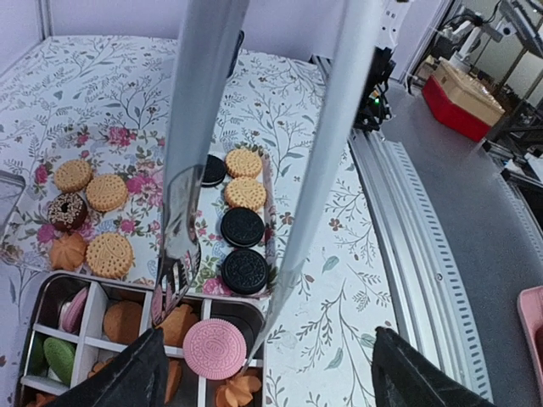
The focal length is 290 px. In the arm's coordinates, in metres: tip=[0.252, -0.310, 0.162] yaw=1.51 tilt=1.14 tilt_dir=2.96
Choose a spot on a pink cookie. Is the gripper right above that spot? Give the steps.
Pink cookie: pixel (214, 343)
Going straight down, the gripper lands at: (232, 370)
Gap right in the image ≈ -0.013 m
Gap up in the image ≈ 0.018 m
Image right, in the arm's axes = (cos(yaw), sin(yaw)) = (cos(1.51), sin(1.51)) = (0.061, 0.998)
Image up, in the arm's axes = (-sin(yaw), cos(yaw)) = (-0.998, 0.061)
Move = gap right × image right + gap up × image up = -0.013 × (0.061, 0.998) + 0.018 × (-0.998, 0.061) = (-0.019, -0.012) m
New position = tip + move = (0.252, -0.310) + (-0.019, -0.012) = (0.233, -0.322) m
Length of the move = √((-0.019)² + (-0.012)²) = 0.022 m
Lined up (within 0.02 m)? 0.022 ≥ 0.02, so no
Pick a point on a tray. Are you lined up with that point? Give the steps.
Tray: pixel (103, 292)
Going straight down, the gripper lands at: (232, 370)
Gap right in the image ≈ -0.108 m
Gap up in the image ≈ 0.051 m
Image right, in the arm's axes = (cos(yaw), sin(yaw)) = (cos(1.51), sin(1.51)) = (0.061, 0.998)
Image up, in the arm's axes = (-sin(yaw), cos(yaw)) = (-0.998, 0.061)
Move = gap right × image right + gap up × image up = -0.108 × (0.061, 0.998) + 0.051 × (-0.998, 0.061) = (-0.057, -0.105) m
New position = tip + move = (0.252, -0.310) + (-0.057, -0.105) = (0.195, -0.415) m
Length of the move = √((-0.057)² + (-0.105)²) = 0.119 m
Lined up (within 0.02 m)? 0.119 ≥ 0.02, so no
